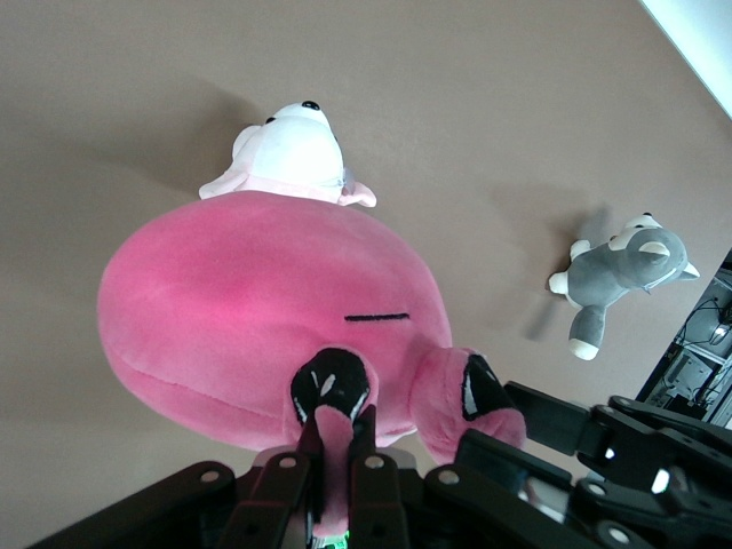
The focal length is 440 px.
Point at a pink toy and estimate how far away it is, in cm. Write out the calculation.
Position in the image: (257, 311)
Edge pixels: (188, 426), (430, 273)
Span in the image = sqrt((430 - 188)**2 + (426 - 273)**2) = 286 px
Real span ~ 12.6 cm
Depth = focal length * real span / span in the image = 440 * 12.6 / 286 = 19.4 cm
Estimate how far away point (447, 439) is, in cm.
17.4
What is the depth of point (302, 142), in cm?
37.9
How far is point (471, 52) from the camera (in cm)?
58.7
